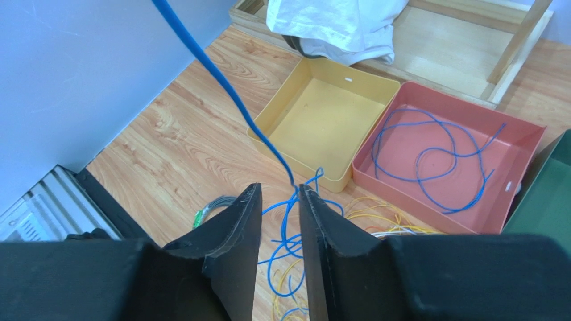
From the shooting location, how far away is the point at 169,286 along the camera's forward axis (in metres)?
0.041

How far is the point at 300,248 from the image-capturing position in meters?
0.440

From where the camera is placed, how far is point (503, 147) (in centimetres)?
44.1

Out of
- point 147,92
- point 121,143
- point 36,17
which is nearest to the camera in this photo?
point 36,17

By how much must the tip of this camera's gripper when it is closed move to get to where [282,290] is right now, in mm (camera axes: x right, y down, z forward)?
(2, 175, 270)

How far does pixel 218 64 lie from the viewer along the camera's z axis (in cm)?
65.9

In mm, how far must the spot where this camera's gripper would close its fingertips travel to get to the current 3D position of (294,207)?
329

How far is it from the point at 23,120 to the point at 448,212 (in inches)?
29.50

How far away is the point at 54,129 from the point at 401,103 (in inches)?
26.51

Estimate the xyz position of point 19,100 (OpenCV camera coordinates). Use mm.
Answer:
(-471, -105, 511)

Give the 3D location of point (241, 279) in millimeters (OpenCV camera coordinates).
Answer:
(-11, 33, 80)

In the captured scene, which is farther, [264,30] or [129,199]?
[264,30]

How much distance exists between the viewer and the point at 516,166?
396mm

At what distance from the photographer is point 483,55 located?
0.517 metres

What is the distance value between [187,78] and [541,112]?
26.50 inches

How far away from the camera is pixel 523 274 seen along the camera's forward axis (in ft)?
0.102

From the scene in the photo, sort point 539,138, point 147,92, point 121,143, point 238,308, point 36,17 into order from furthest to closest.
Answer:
1. point 147,92
2. point 121,143
3. point 36,17
4. point 539,138
5. point 238,308

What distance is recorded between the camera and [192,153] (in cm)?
56.2

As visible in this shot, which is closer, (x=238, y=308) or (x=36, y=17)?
(x=238, y=308)

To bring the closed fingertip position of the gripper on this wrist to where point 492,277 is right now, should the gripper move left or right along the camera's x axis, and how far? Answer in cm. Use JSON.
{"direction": "right", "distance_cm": 2.4}

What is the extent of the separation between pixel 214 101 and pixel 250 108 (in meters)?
0.088

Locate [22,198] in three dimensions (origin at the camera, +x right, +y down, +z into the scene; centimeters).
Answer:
(-54.6, 8.2, 60.0)

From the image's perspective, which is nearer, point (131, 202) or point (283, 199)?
point (283, 199)

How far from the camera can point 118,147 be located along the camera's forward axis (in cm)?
61.0

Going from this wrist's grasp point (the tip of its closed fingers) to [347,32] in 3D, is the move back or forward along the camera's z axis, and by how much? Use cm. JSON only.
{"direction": "forward", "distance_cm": 23.2}

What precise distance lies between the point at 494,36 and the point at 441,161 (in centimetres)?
28.3

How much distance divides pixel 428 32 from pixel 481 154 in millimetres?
273
